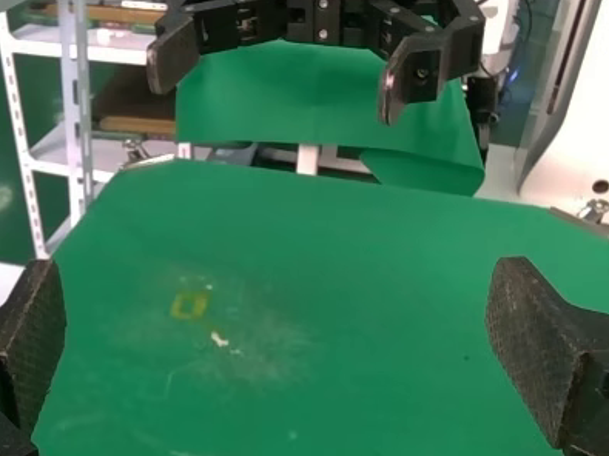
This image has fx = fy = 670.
- I want the one farther from the camera, the point at [367, 185] or the point at [53, 393].
- The point at [367, 185].
- The point at [361, 407] from the point at [204, 231], distance in m?
- 0.276 m.
- Which one is farther, camera-wise: the point at [204, 231] or the point at [449, 348]?
- The point at [204, 231].
- ok so the point at [361, 407] and the point at [449, 245], which one is further away from the camera in this shot
- The point at [449, 245].
- Let me check the distance from the point at [185, 103] to the point at [367, 185]. (in m)
- 0.649 m.
